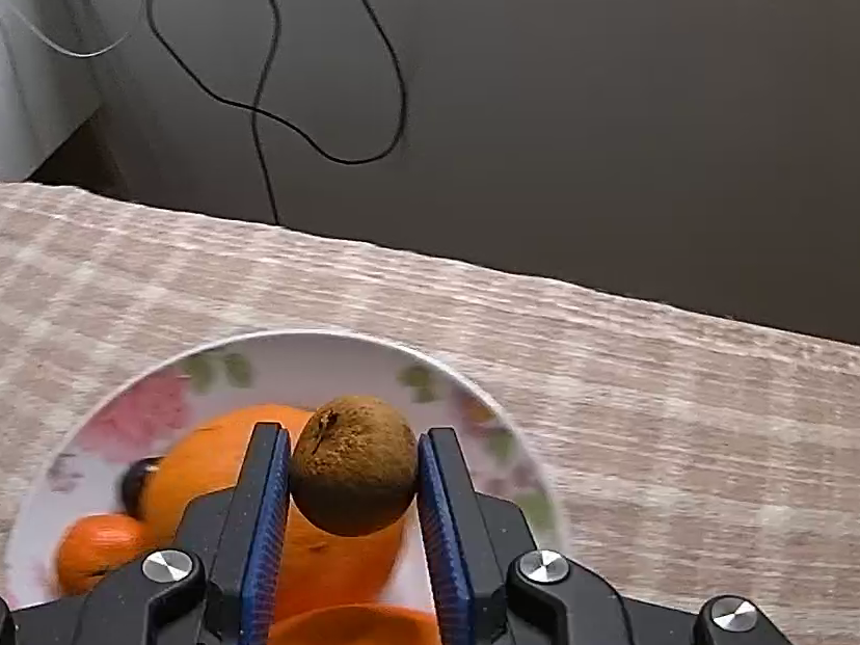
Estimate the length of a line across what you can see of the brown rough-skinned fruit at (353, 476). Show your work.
True span ≈ 2.7 cm
Endpoints: (353, 396), (353, 537)
Span in pixels = 537 − 396 = 141 px
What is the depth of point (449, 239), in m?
0.66
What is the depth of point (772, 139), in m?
0.44
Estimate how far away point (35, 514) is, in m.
0.19
